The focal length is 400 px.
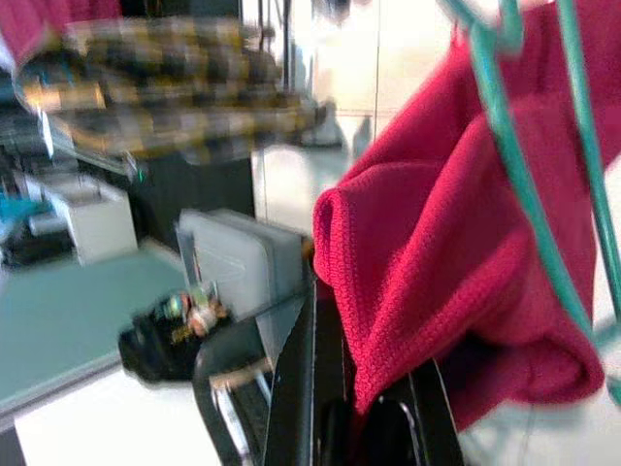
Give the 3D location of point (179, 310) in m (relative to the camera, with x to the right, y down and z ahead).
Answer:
(-0.443, 0.264, 1.308)

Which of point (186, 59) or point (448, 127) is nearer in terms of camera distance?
point (448, 127)

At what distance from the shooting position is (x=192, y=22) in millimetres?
1134

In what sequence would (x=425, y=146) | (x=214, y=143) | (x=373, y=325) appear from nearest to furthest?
(x=373, y=325)
(x=425, y=146)
(x=214, y=143)

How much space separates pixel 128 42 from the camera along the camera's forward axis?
1.002m

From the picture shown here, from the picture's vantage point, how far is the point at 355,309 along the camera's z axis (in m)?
0.067

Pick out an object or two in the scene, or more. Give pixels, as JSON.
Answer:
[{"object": "red cloth", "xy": [456, 243]}]

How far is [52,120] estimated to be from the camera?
0.846m

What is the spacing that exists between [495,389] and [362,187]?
0.055m

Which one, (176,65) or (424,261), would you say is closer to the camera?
(424,261)

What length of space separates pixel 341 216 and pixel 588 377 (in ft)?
0.251

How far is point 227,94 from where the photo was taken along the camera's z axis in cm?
108.7

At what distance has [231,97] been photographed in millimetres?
1096

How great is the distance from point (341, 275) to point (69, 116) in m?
0.982

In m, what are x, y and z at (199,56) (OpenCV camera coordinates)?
(-0.324, -0.502, 1.118)

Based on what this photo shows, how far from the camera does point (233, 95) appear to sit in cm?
110.0

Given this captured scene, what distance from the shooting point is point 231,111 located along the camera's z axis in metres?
1.080

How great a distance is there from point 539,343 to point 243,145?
1.004 metres
